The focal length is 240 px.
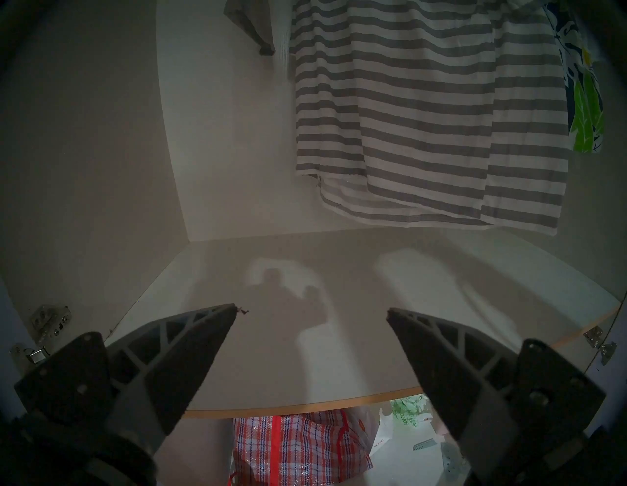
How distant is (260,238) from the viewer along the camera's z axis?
0.692m

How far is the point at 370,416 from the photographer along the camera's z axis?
0.708 m

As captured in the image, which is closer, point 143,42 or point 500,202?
point 500,202

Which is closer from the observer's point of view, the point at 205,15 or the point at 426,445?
the point at 205,15

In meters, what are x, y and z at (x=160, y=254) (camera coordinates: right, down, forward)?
(-0.351, 0.029, 0.521)

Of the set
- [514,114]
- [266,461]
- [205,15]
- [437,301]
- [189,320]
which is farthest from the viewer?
[266,461]

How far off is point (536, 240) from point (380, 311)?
549 mm

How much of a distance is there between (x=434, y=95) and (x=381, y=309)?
33.9 cm

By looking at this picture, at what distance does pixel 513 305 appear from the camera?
1.175ft

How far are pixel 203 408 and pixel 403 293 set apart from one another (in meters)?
0.348

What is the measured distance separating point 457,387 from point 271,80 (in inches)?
26.30

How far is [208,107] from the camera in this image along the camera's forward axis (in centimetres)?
55.3

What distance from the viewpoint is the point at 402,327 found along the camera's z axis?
98 mm

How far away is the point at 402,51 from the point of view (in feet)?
1.044

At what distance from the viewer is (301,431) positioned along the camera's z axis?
27.15 inches

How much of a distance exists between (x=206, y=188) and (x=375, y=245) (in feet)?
1.578

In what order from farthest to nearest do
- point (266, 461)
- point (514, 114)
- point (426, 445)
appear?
point (426, 445), point (266, 461), point (514, 114)

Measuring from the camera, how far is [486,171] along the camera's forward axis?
32.9cm

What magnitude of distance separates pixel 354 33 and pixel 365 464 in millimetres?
1118

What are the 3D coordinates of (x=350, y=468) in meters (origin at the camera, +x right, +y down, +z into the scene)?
(0.121, 0.716, 0.633)

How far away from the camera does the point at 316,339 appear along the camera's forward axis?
328 mm

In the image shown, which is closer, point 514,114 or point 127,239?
point 514,114

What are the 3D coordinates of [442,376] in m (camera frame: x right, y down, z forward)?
(0.042, 0.044, 0.071)
